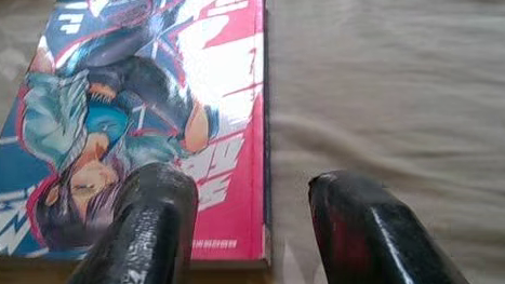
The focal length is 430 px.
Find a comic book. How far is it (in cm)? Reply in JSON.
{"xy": [141, 78], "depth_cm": 27.8}
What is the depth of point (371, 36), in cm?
30.1
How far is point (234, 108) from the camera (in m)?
0.259
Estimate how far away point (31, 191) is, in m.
0.232
